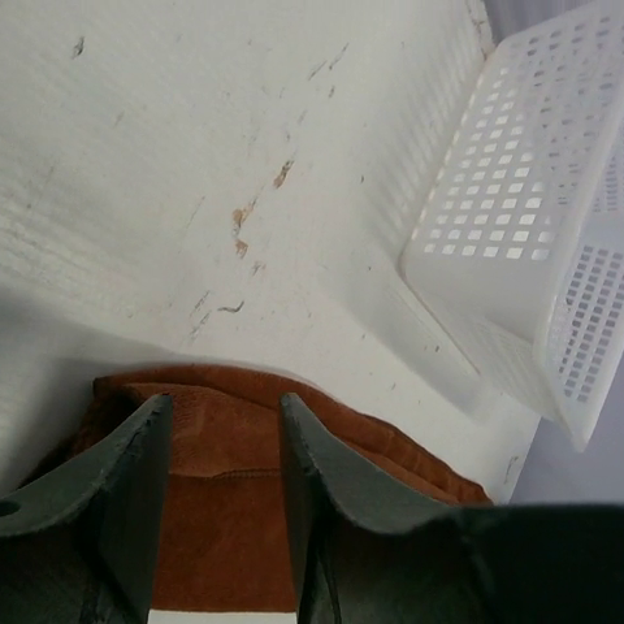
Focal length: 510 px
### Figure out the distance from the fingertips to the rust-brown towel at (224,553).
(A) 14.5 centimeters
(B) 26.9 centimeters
A

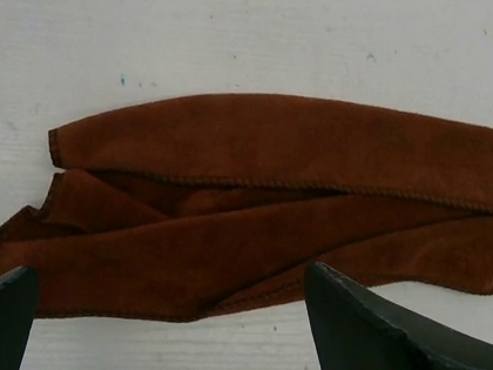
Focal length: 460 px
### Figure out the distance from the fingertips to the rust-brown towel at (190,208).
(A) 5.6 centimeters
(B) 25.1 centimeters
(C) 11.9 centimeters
C

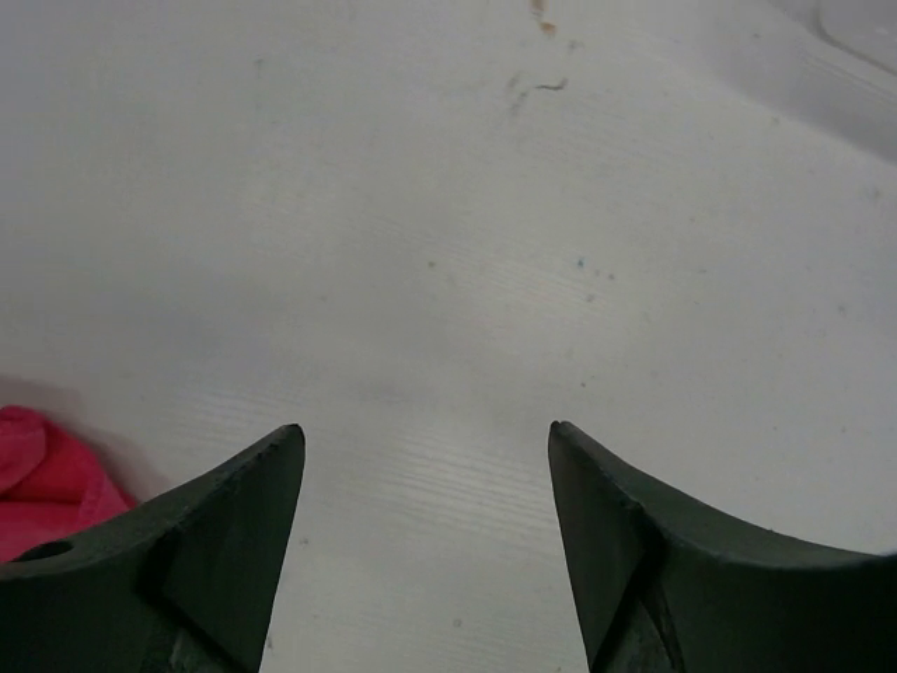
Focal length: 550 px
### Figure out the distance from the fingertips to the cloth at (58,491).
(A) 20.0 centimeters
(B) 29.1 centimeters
A

